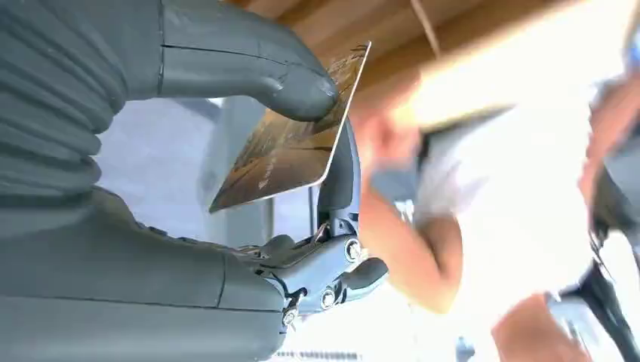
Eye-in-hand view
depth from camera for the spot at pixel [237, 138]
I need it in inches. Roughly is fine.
~54 in.
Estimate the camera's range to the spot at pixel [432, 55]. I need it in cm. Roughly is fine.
~21 cm.
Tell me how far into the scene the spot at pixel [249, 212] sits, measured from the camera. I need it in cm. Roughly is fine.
~134 cm.
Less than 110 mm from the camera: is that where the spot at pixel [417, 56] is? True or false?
False.
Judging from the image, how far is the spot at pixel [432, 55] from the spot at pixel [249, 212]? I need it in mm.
~1197 mm.
